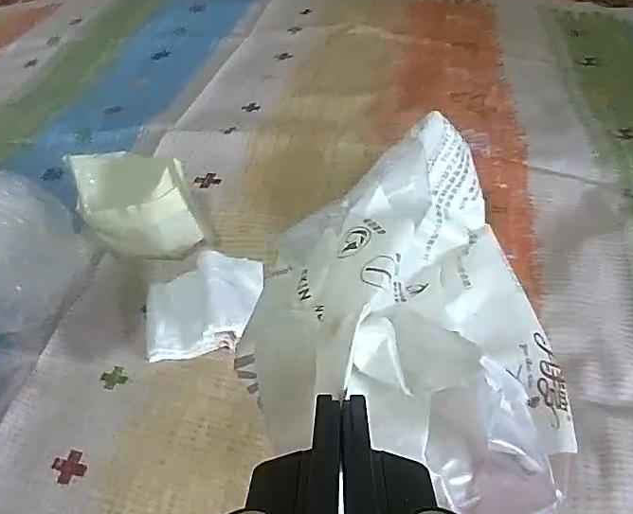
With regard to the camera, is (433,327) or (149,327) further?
(149,327)

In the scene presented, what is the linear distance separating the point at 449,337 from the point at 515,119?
38.7 centimetres

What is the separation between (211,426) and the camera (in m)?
0.277

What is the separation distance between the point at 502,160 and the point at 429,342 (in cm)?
32.2

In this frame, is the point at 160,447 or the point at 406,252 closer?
the point at 406,252

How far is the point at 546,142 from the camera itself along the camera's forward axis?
44.4cm

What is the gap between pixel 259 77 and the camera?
544 millimetres

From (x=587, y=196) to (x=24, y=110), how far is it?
1.772 feet

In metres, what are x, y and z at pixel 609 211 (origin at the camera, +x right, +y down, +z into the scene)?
(0.210, -0.034, 0.380)

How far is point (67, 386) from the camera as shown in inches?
11.68

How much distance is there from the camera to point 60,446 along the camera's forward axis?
10.54 inches

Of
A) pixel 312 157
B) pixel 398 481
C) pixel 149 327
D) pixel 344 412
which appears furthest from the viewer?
pixel 312 157

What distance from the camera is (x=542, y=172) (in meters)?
0.413

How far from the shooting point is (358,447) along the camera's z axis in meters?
0.101

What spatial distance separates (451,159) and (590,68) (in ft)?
1.634

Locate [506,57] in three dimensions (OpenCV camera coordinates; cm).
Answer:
(20.2, -21.5, 57.6)

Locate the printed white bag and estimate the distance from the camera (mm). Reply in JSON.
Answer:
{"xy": [417, 318], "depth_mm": 141}

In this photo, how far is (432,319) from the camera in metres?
0.142

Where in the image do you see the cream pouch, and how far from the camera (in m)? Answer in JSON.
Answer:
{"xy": [137, 203], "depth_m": 0.337}
